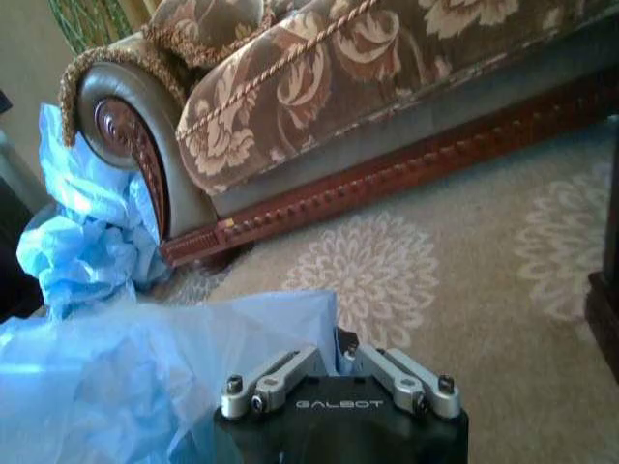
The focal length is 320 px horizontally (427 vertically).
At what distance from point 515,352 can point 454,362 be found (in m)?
0.103

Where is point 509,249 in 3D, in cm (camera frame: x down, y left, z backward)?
(2.0, -43.1, -68.5)

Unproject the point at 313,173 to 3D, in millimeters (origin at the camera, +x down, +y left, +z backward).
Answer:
(-136, -3, -885)

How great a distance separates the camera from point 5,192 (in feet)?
6.183

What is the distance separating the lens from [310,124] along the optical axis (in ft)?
2.400

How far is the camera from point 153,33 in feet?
2.859

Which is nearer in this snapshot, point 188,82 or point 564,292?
point 564,292

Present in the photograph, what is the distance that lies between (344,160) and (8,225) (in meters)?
2.153

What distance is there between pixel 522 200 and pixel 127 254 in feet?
4.275

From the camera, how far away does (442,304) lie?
673 millimetres

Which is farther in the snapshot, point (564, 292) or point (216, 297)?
point (216, 297)

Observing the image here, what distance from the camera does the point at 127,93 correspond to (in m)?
0.859

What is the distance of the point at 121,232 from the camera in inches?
50.26

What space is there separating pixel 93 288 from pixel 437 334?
46.90 inches

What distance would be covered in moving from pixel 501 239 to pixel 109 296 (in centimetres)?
129.3

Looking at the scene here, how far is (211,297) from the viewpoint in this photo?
107.5cm

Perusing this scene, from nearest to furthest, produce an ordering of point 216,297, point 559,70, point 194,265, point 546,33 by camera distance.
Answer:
point 546,33 < point 559,70 < point 216,297 < point 194,265

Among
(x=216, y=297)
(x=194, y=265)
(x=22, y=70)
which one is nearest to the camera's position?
(x=216, y=297)

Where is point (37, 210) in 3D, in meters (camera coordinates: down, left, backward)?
(-0.132, 1.764, -1.993)

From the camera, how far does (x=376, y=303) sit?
2.479ft

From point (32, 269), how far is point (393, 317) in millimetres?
1275

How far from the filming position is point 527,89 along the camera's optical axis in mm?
701

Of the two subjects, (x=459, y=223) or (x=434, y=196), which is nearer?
(x=459, y=223)
